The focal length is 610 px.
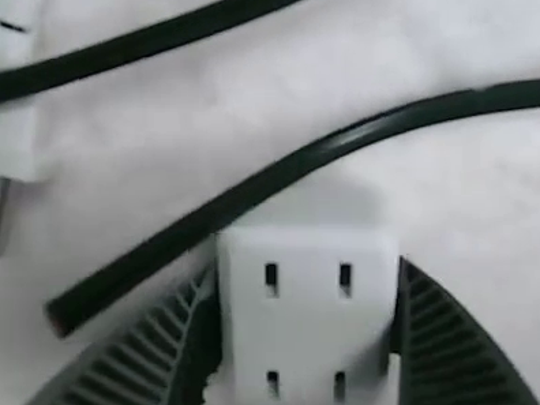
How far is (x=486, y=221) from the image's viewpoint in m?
0.124

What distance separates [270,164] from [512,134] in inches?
1.84

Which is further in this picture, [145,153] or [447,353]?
[145,153]

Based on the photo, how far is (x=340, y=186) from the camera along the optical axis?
121mm

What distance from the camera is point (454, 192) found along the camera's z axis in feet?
0.400

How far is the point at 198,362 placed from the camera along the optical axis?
4.20 inches

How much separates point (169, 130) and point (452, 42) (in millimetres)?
55

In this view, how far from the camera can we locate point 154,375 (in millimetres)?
96

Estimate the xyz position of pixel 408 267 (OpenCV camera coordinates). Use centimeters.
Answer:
(2.7, 1.3, 12.1)

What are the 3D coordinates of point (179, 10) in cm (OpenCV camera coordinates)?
(-1.6, -3.4, 10.9)

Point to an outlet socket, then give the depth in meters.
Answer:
[306,359], 0.112 meters

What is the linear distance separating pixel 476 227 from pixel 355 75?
0.040 m

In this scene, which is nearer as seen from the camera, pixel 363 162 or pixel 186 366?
pixel 186 366

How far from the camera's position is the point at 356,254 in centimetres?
10.3

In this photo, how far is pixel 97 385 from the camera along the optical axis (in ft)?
0.306

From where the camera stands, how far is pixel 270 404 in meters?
0.116

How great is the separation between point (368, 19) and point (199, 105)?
3.5 centimetres

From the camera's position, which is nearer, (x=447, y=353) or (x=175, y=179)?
(x=447, y=353)
